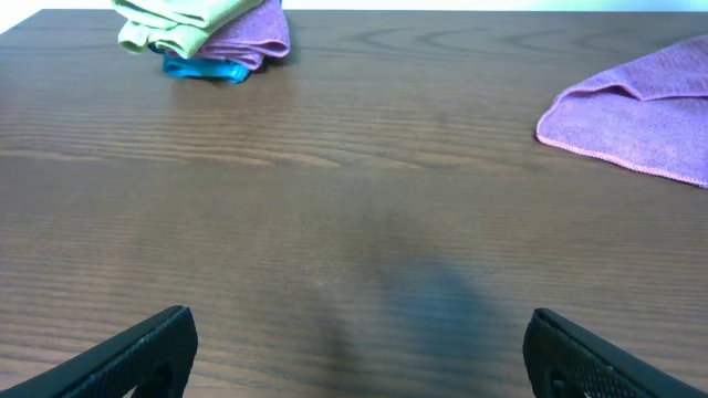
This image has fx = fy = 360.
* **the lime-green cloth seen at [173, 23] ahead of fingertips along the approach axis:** 30.4 centimetres.
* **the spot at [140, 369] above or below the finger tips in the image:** Below.
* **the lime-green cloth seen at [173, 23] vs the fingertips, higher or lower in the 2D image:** Higher.
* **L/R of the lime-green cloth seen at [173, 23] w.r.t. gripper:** Left.
